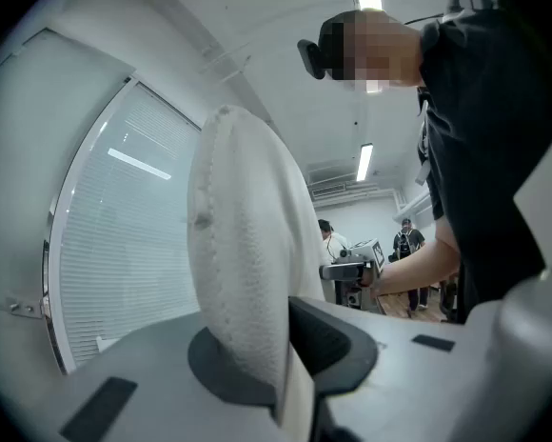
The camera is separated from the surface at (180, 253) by 0.86m.
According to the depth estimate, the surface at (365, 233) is 3.91m from the camera.
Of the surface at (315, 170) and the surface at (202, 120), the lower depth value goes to the surface at (202, 120).
